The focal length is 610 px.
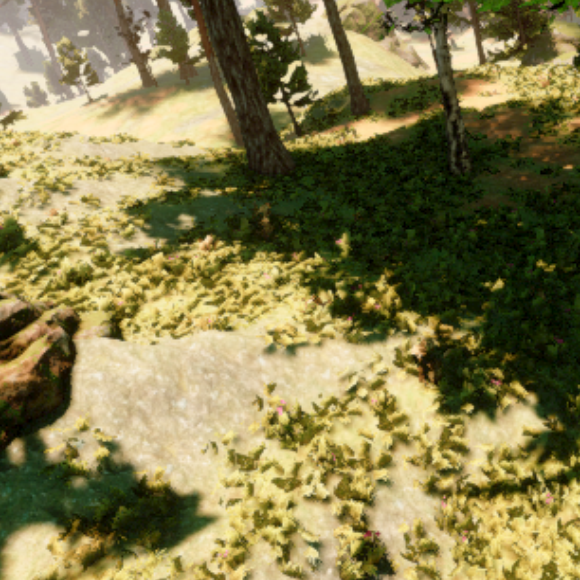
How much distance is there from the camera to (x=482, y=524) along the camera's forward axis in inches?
334

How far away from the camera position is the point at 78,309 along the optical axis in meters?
11.7

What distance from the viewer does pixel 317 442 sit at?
9.05m

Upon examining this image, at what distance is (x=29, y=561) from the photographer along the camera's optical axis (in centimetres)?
768

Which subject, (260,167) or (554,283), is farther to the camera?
(260,167)

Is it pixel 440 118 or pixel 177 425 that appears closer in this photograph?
pixel 177 425

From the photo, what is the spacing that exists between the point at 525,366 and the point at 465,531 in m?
2.76

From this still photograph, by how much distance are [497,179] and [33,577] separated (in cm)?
1305

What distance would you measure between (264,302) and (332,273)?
163 cm

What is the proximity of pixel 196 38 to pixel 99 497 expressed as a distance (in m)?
66.6

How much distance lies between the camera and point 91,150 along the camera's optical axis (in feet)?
63.0

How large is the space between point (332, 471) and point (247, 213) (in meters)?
8.21

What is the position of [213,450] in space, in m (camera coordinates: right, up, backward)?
(-0.98, -2.10, -9.02)

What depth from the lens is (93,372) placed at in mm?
9147

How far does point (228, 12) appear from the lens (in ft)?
50.6

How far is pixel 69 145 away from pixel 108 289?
9.01 m

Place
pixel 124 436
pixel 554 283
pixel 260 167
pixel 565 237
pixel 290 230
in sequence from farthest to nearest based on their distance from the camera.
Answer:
pixel 260 167 → pixel 290 230 → pixel 565 237 → pixel 554 283 → pixel 124 436

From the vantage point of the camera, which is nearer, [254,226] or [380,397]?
[380,397]

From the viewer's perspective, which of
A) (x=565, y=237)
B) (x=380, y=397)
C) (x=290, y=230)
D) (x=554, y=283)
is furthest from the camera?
(x=290, y=230)

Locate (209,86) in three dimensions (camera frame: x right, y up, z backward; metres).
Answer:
(-6.49, 16.91, -48.96)

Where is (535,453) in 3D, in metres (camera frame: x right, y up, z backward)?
(3.63, -2.34, -8.98)

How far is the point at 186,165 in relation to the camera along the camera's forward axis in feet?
59.9

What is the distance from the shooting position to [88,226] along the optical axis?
13696 mm
